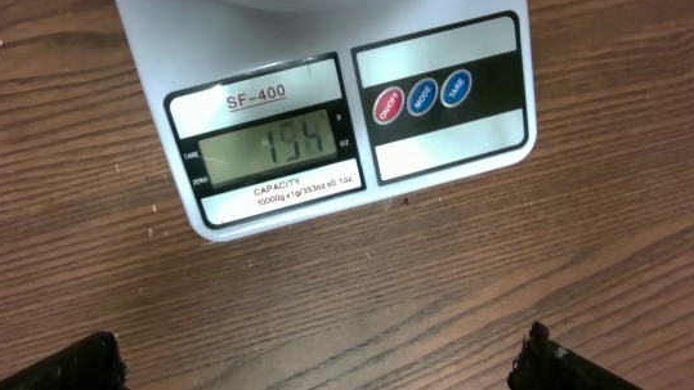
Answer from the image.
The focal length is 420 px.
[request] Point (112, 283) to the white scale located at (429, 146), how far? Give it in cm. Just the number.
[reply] 15.1
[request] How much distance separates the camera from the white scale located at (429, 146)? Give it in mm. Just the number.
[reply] 176
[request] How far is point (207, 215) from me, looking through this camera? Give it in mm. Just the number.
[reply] 167
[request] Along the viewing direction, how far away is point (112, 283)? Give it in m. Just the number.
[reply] 0.180
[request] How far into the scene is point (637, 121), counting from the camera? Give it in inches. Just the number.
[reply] 8.2
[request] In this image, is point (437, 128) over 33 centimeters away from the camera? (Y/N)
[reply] N
